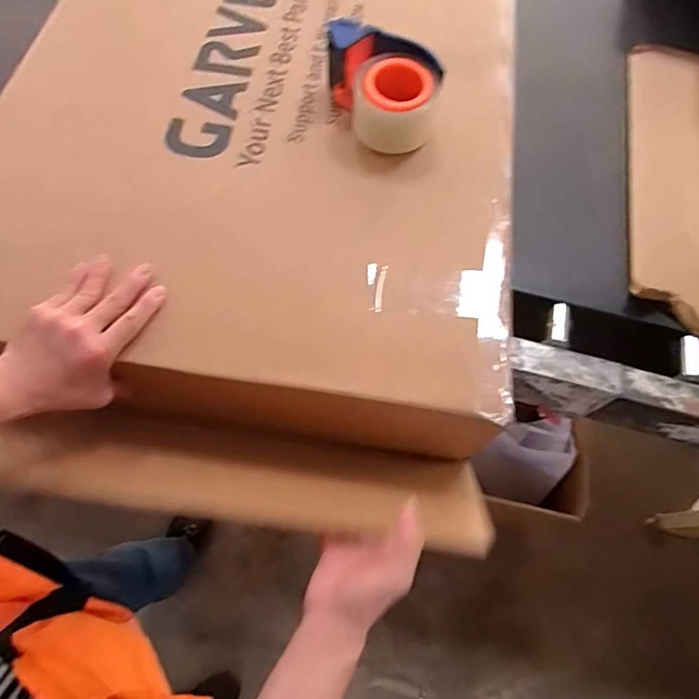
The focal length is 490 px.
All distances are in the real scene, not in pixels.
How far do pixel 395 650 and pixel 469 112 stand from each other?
1.22m

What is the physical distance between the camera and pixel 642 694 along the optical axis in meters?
1.24

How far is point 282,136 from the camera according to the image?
0.56 metres

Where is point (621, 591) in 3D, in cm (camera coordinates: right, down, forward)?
(75.3, 67.1, 137.7)

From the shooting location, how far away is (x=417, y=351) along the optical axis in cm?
46.4

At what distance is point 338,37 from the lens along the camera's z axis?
0.53m

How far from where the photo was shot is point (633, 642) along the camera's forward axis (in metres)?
1.31

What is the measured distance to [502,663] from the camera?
49.23 inches

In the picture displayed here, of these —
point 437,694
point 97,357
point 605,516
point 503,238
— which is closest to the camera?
point 97,357

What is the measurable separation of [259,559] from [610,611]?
0.95m

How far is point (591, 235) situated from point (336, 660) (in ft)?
2.16

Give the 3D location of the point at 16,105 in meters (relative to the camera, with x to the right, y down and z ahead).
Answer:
(-0.403, -0.295, 0.578)

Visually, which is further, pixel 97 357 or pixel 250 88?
pixel 250 88

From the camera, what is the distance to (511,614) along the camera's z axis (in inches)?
51.96

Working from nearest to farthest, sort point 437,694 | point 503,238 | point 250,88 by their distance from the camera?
point 503,238 → point 250,88 → point 437,694

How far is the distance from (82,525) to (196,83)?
127.8 centimetres

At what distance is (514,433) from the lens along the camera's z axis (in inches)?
49.06

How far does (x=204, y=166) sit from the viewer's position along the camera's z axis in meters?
0.54

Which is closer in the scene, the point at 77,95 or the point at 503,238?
the point at 503,238

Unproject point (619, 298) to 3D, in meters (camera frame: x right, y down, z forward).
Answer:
(0.383, -0.073, 0.699)

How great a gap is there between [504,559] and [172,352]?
1135 millimetres

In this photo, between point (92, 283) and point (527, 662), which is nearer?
point (92, 283)

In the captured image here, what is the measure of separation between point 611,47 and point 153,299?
3.039 ft
